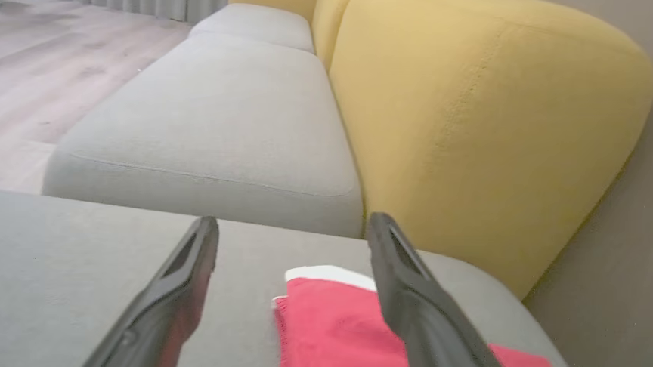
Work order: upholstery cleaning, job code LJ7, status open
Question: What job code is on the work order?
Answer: The job code is LJ7.

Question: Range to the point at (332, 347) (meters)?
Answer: The depth is 0.26 metres.

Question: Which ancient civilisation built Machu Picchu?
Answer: The Inca built Machu Picchu.

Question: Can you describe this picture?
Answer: Two dark gripper fingers reach over a grey sofa seat where a red cloth with a white edge lies, with yellow backrests, a pale wooden floor and a grey curtain further back.

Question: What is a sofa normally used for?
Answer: It is used for sitting or lounging on.

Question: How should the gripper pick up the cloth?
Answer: It should pinch a fold of the fabric gently between its fingers and lift slowly so that the cloth doesn't slip or snag.

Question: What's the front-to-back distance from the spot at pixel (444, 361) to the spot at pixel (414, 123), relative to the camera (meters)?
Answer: Depth difference is 0.54 metres.

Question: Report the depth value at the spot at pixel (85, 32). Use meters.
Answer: Close to 2.46 metres.

